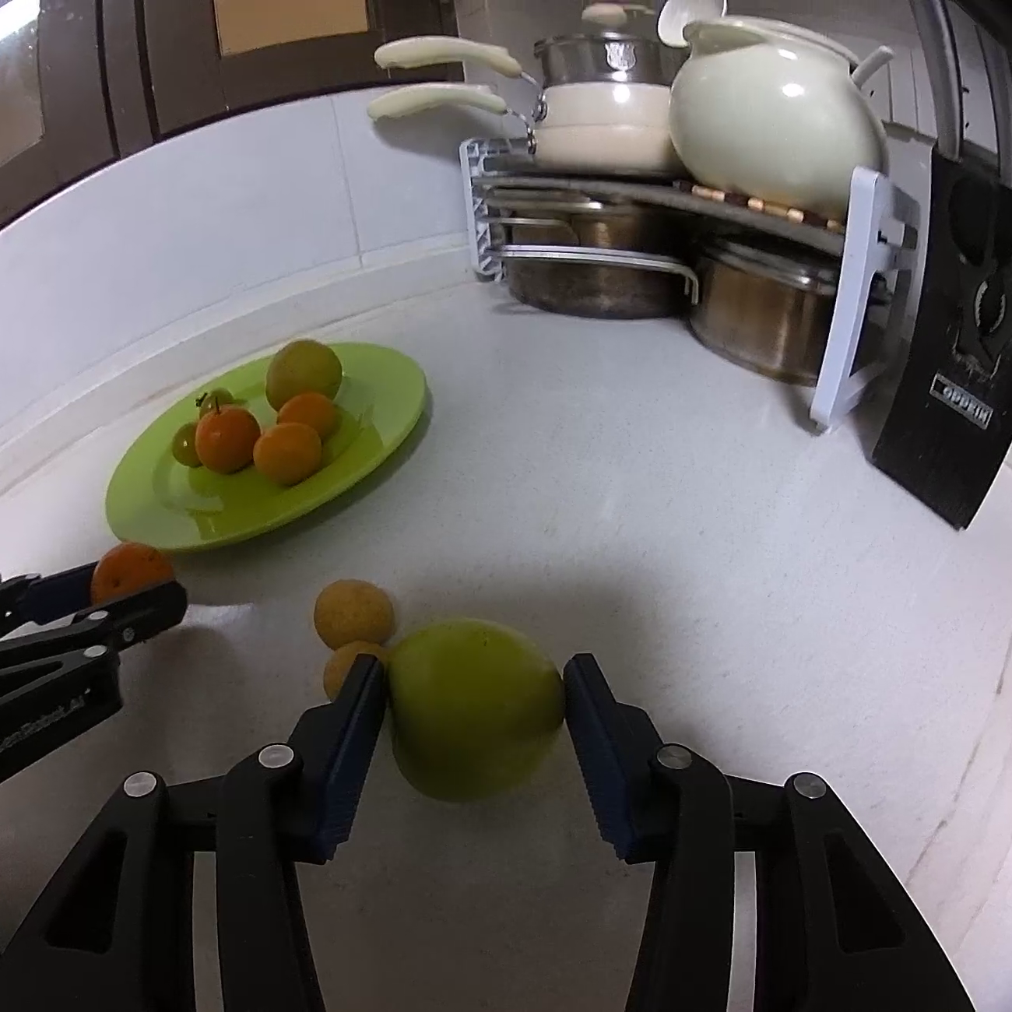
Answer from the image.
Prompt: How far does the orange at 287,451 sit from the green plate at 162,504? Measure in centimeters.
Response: Around 9.6 cm

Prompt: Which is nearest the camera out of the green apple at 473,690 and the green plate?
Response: The green apple

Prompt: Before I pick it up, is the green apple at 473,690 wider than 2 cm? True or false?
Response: True

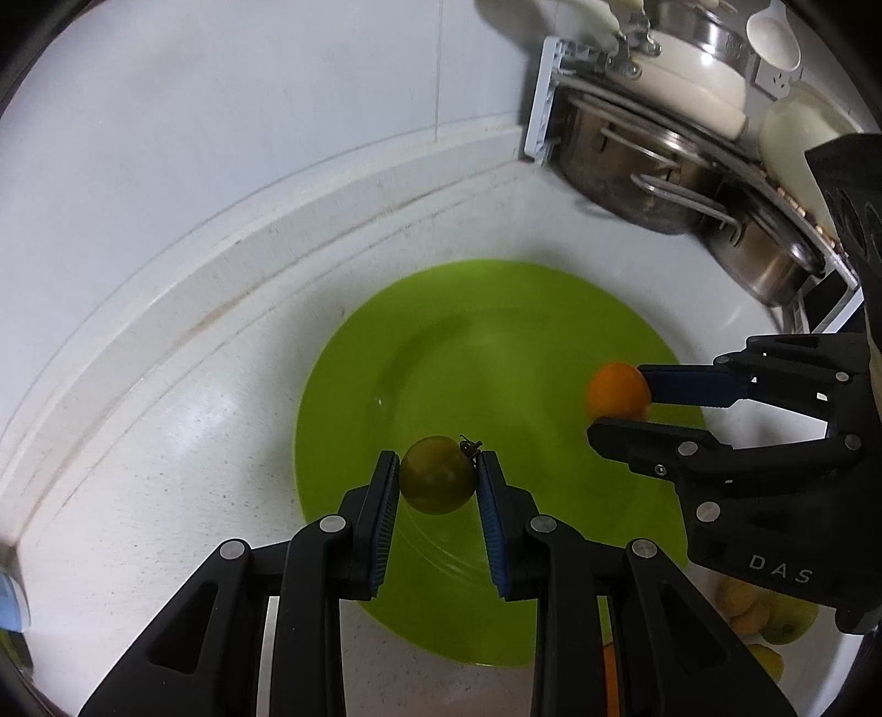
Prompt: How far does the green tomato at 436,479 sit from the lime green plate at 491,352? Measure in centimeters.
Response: Around 9.7 cm

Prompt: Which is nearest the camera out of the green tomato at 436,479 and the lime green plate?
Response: The green tomato

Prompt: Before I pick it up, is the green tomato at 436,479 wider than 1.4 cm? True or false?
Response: True

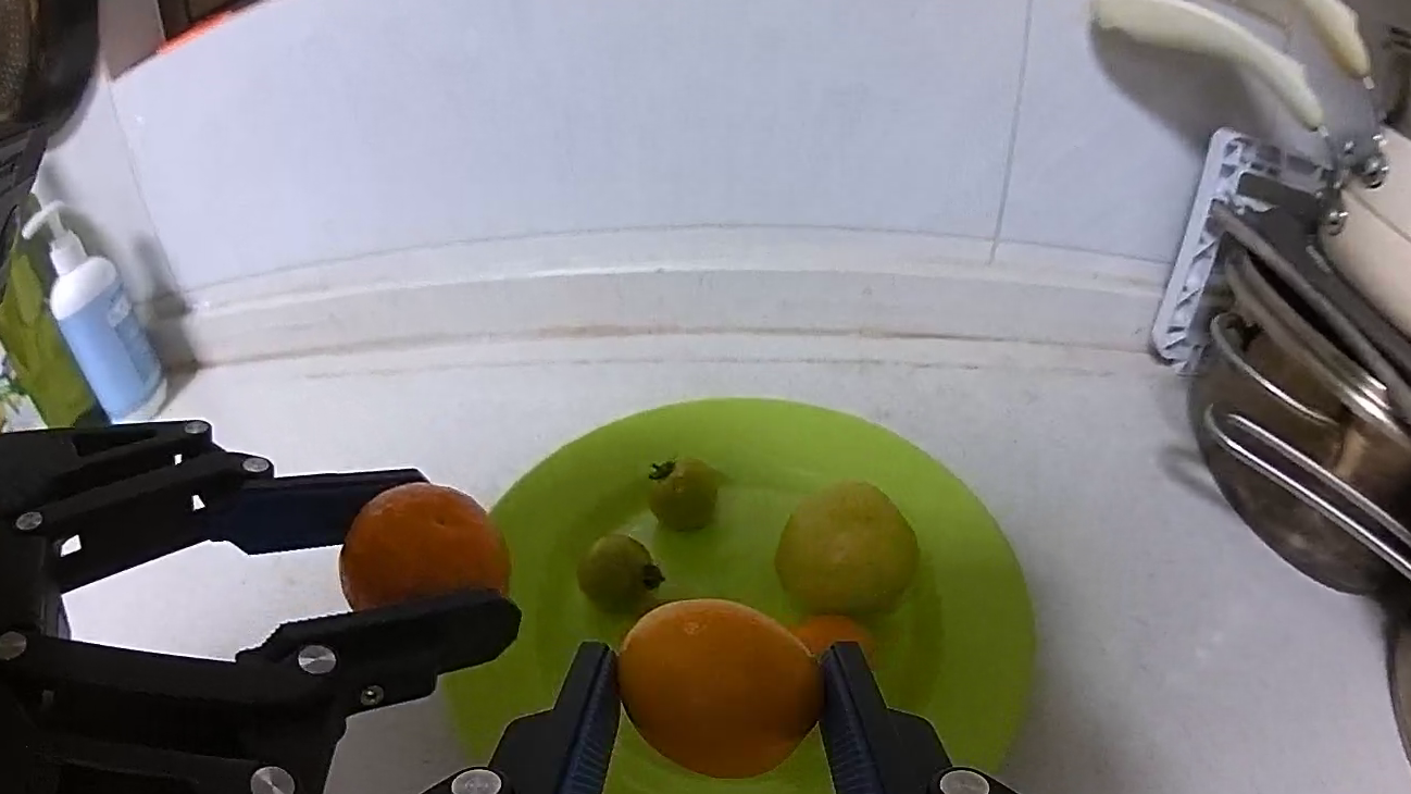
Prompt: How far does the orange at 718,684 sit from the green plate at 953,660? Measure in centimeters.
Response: Around 14.7 cm

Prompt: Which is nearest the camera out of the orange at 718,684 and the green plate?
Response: The orange

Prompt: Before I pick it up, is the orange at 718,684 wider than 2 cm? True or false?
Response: True

